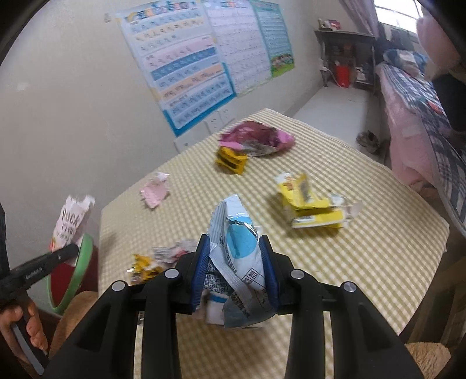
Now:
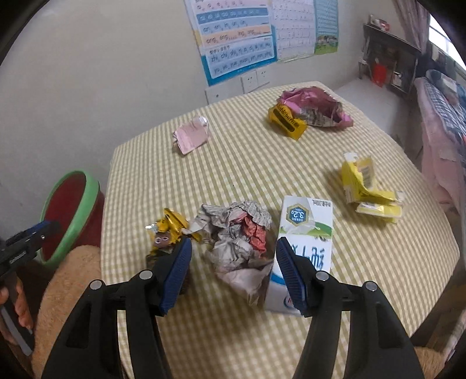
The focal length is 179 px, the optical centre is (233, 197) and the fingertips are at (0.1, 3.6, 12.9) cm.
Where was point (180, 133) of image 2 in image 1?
[146, 191]
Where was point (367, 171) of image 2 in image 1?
[304, 186]
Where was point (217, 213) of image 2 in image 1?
[163, 252]
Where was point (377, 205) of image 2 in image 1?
[314, 216]
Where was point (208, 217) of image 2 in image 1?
[159, 256]
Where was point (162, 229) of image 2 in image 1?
[138, 270]
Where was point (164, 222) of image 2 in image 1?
[138, 265]
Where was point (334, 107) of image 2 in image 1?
[270, 133]
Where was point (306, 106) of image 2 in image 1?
[247, 140]
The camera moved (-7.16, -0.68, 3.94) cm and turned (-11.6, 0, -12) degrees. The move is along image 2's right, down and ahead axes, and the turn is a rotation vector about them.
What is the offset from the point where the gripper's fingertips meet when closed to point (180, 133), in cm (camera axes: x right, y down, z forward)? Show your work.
Match in image 1: (146, 191)
Lens distortion: too large to triangulate
Depth ≈ 26.7 cm
Right of the camera ≈ -8.6 cm
Down from the camera ≈ -10.2 cm
From the fingertips = (right, down, depth) − fingertips = (-8.6, -10.2, 26.7) − (0.1, 3.6, 12.9) = (-8.7, -13.8, 13.8) cm
If I closed now, would that point be between the fingertips? no
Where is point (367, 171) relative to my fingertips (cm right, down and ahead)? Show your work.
Match in image 1: (304, 186)
Lens distortion: too large to triangulate
Depth ≈ 17.9 cm
Right of the camera ≈ 17.1 cm
Down from the camera ≈ -3.2 cm
From the fingertips = (right, down, depth) − fingertips = (17.1, -3.2, 17.9) − (0.1, 3.6, 12.9) = (17.0, -6.8, 5.0) cm
If I closed now, would that point be between the fingertips? no
